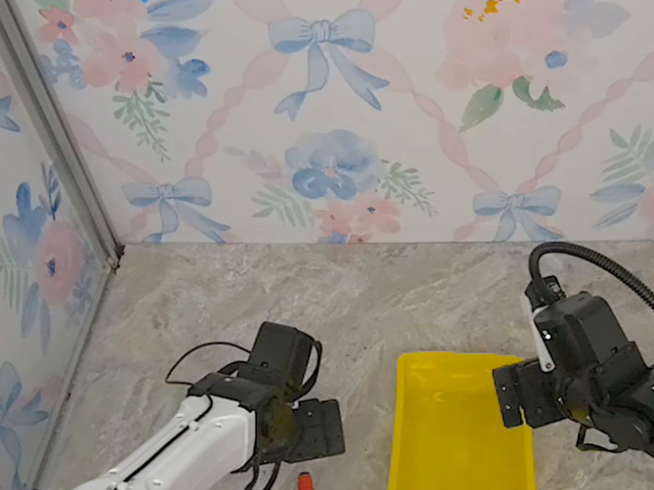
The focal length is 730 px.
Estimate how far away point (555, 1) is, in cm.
94.1
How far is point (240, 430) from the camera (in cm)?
61.8
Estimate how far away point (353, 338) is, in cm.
110.6
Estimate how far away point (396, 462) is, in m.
0.898
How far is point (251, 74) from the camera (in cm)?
101.6
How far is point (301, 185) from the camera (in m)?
1.172
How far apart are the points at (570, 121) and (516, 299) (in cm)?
28.2
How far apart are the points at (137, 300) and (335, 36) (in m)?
0.514
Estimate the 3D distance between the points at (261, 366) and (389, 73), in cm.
49.8
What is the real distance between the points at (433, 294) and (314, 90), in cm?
35.6
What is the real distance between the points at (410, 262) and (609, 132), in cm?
37.0
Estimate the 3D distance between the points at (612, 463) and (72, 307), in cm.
86.0
